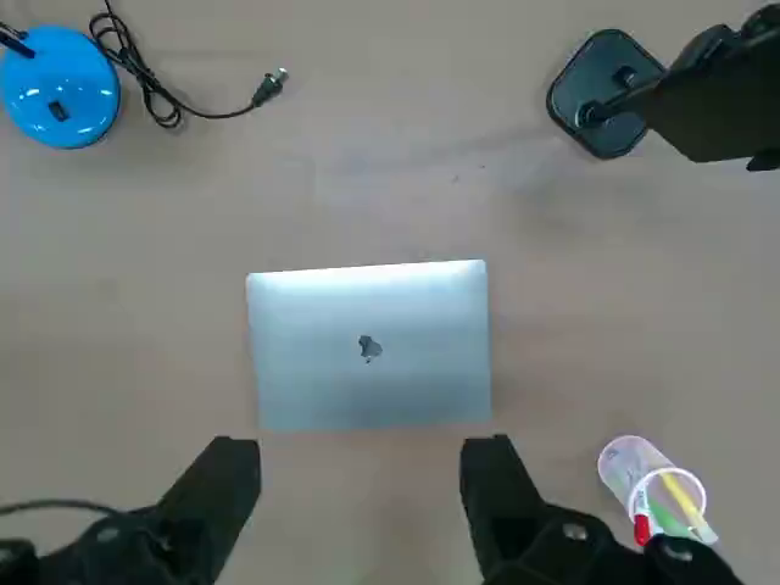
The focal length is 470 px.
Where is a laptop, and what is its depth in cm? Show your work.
Pixel: (363, 346)
Edges: (253, 354), (488, 340)
Apparent size = √((488 − 253)² + (354 − 340)²) = 235 px
Actual size ≈ 30.6 cm
Distance from the camera = focal length × actual size ÷ apparent size = 470 × 30.6 ÷ 235 = 61.2 cm
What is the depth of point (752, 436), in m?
0.631
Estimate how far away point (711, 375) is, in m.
0.621
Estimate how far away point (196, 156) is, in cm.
58.5
